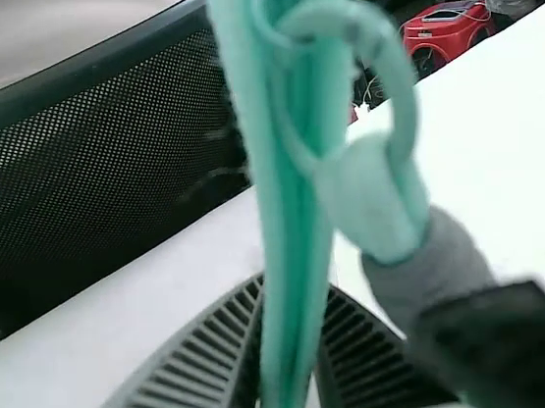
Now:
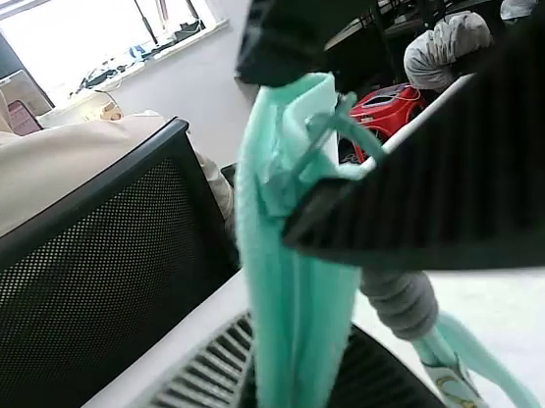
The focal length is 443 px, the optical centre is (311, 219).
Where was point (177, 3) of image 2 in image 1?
out of view
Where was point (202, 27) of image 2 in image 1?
out of view
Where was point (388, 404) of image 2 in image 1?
on the gripper
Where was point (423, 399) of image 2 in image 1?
on the gripper
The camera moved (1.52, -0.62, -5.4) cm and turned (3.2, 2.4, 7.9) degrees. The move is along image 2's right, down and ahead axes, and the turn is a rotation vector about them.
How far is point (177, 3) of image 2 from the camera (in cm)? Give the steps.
In image 1: out of view, so can't triangulate
Depth by eye: about 234.1 cm
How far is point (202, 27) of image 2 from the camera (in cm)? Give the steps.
In image 1: out of view, so can't triangulate
Depth by eye: about 241.3 cm
